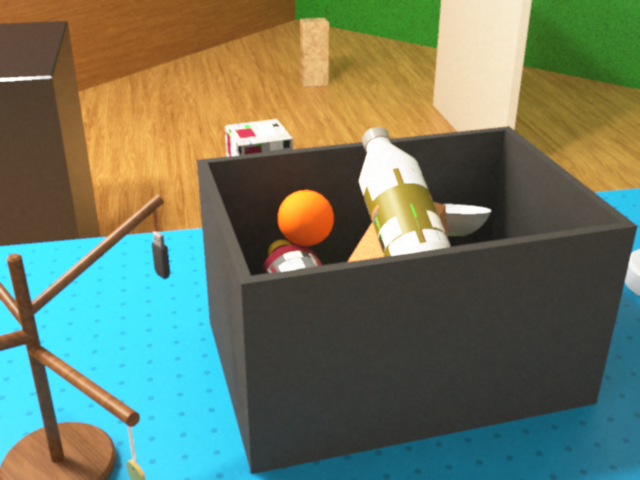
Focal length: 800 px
Q: From the viewpoint of this shot, is the USB stick located at [160, 256] under 100 cm away? True or false?
A: True
Q: From the viewpoint of this shot, is the bottle located at [398, 198] under 30 cm away? True or false?
A: False
Q: From the viewpoint of this shot, is the surface at [457, 86] under 800 cm away? True or false?
A: True
Q: From the viewpoint of this shot, is the surface at [442, 24] under 800 cm away? True or false?
A: True
Q: From the viewpoint of this shot, is the surface at [321, 219] under 45 cm away? True or false?
A: False
Q: From the viewpoint of this shot, is the surface at [346, 162] under 200 cm away? True or false?
A: True
Q: the depth at the surface at [45, 423]? In centimetres, please. Leave out the unit.
A: 74.4
Q: In three-dimensional space, how far apart are the USB stick located at [160, 256] and the surface at [321, 219]? In centimetres, please. Leave out the unit.
A: 18.0
